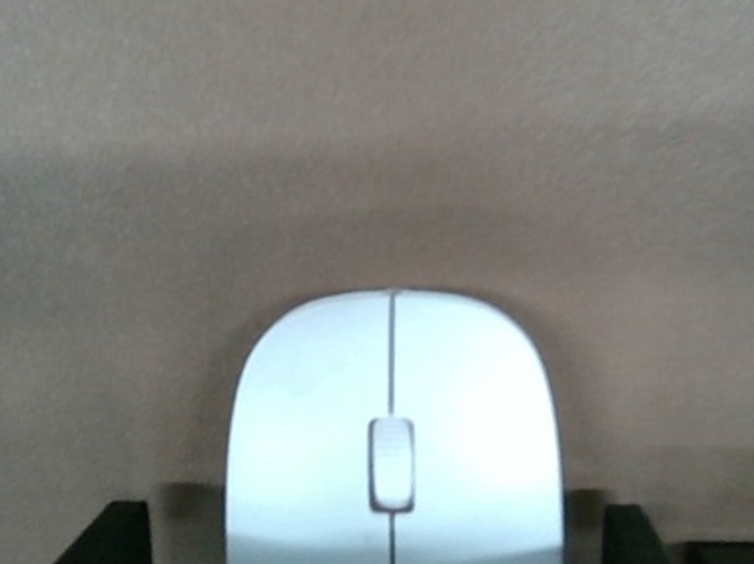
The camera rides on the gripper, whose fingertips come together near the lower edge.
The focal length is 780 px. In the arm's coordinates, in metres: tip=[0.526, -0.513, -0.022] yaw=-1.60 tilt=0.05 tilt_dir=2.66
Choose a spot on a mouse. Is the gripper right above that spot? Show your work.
Mouse: at (393, 533)
Where the gripper would land: (376, 549)
Error right in the picture ≈ 0.007 m
Error up in the picture ≈ 0.024 m
Picture right, in the arm's axes = (cos(yaw), sin(yaw)) = (cos(-1.60), sin(-1.60)) = (-0.029, -1.000)
Picture up, in the arm's axes = (-sin(yaw), cos(yaw)) = (1.000, -0.029)
Move = error right * picture right + error up * picture up = 0.007 * (-0.029, -1.000) + 0.024 * (1.000, -0.029) = (0.024, -0.008) m
Target = tip + move = (0.526, -0.513) + (0.024, -0.008) = (0.550, -0.521) m
Distance to move = sqrt(0.024^2 + (-0.008)^2) = 0.025 m
Lined up (within 0.02 m)? 0.025 >= 0.02, so no
